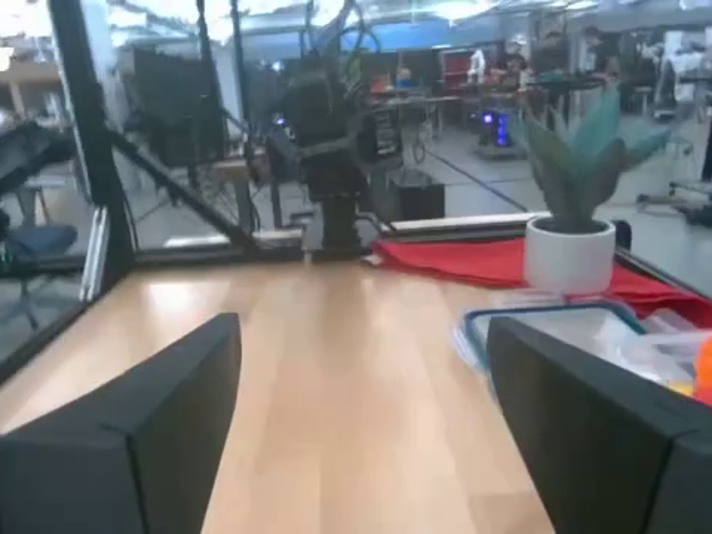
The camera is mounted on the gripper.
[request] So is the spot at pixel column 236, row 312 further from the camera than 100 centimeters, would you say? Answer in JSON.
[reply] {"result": false}
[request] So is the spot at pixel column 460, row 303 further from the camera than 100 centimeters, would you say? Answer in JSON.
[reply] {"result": false}
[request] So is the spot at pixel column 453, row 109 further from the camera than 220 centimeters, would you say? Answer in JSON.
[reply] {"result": true}
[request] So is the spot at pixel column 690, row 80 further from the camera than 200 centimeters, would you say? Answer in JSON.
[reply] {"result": true}
